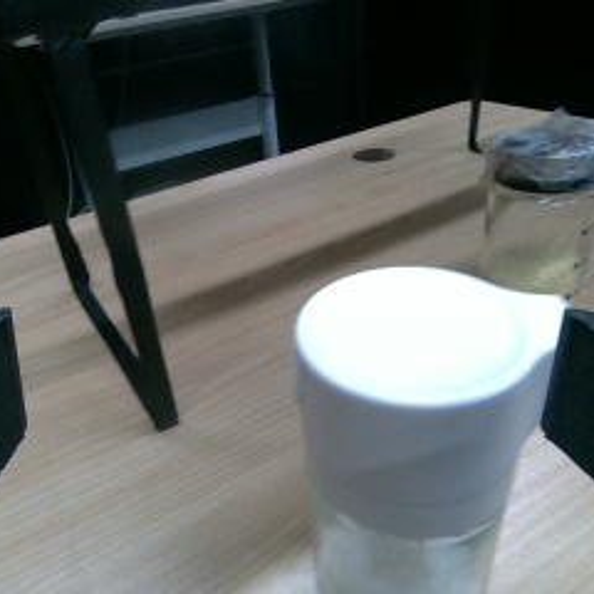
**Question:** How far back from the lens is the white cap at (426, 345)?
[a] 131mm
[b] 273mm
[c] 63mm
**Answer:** [a]

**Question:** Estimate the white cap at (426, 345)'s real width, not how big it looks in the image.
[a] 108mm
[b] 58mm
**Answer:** [b]

